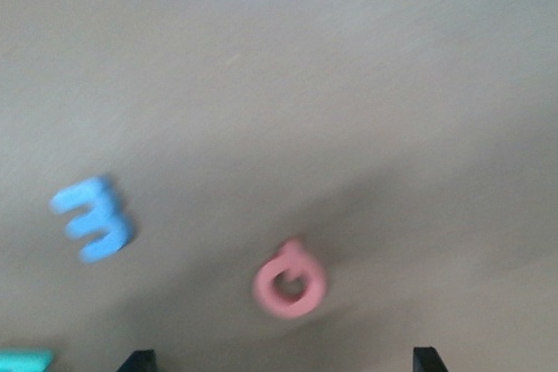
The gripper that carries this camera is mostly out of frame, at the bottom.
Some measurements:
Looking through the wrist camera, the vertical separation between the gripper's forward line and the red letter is 0.012 m up.
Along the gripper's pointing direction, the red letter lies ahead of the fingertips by 0.054 m.
